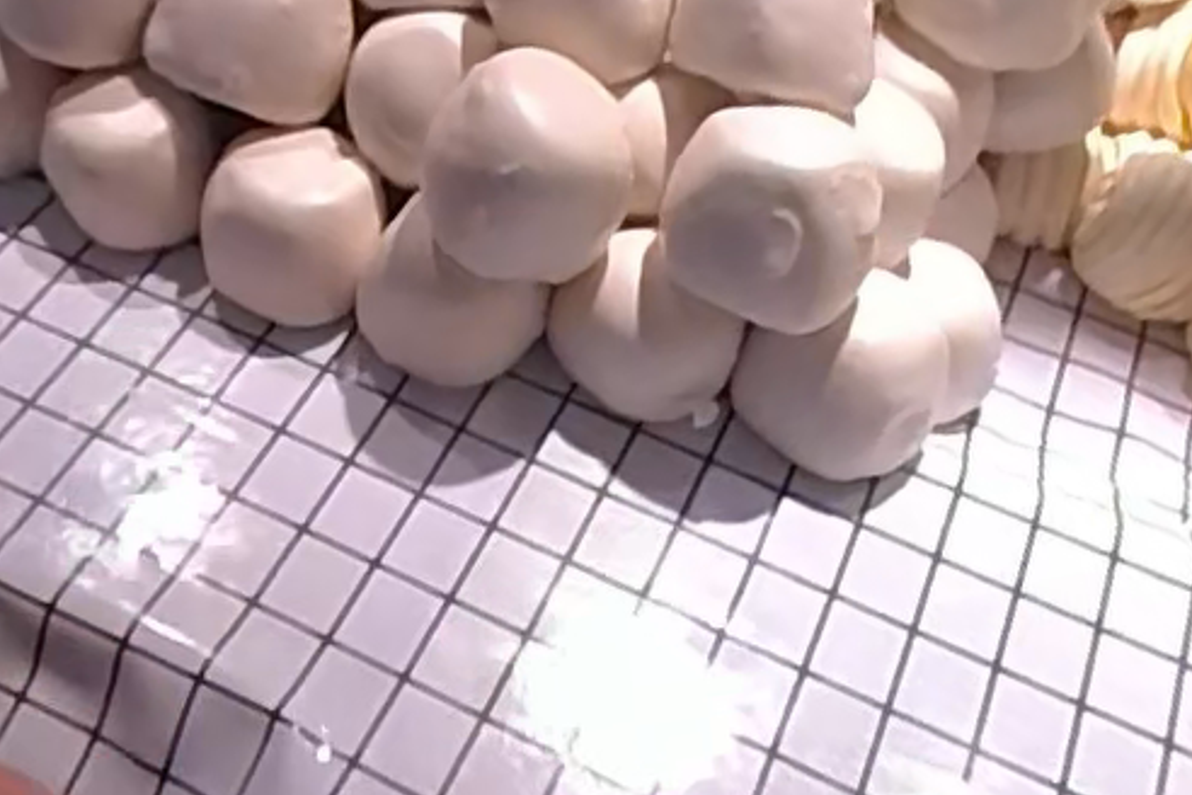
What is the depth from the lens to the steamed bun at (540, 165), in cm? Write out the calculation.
Edge pixels: (530, 47), (530, 283)
Physical size across the view ≈ 10.2 cm
Size in the image = 283 - 47 = 236 px
Focal length ≈ 1390 px
Distance = focal length · physical size / size in the image = 1390 · 10.2 / 236 = 60.1 cm
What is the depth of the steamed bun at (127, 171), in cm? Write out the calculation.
Edge pixels: (139, 67), (139, 254)
Physical size across the view ≈ 9.1 cm
Size in the image = 254 - 67 = 187 px
Distance = focal length · physical size / size in the image = 1390 · 9.1 / 187 = 67.6 cm
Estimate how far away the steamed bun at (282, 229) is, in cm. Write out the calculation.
Edge pixels: (299, 129), (300, 330)
Physical size across the view ≈ 9.6 cm
Size in the image = √((300 - 299)² + (330 - 129)²) = 201 px
Distance = focal length · physical size / size in the image = 1390 · 9.6 / 201 = 66.4 cm
